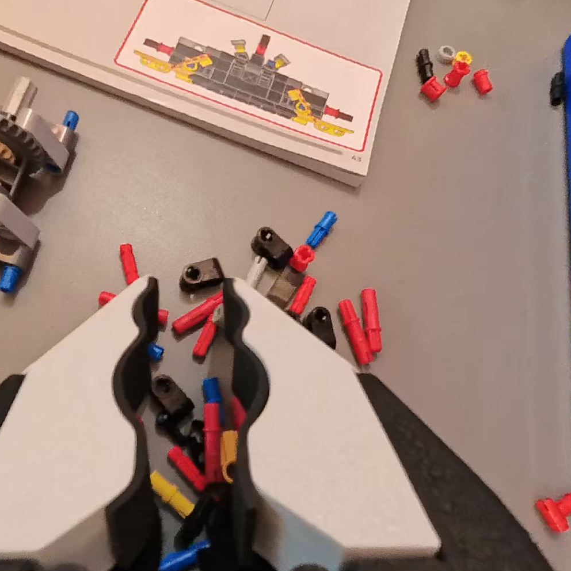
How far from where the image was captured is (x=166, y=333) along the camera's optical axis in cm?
15.1

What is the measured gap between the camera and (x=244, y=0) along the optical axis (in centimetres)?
21.7

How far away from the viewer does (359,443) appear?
0.080 metres

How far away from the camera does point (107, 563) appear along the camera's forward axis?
64 mm

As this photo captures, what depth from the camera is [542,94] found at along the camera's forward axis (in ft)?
0.833

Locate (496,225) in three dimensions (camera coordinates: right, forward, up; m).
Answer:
(0.082, 0.214, 0.022)

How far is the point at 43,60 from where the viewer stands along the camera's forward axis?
17.5 centimetres

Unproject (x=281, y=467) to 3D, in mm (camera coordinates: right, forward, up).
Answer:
(-1, 73, -30)

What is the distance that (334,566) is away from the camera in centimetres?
6.2

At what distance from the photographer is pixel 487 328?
19.3 cm

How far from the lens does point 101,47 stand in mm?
185

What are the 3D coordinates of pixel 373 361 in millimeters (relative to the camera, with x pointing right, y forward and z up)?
(29, 172, -29)
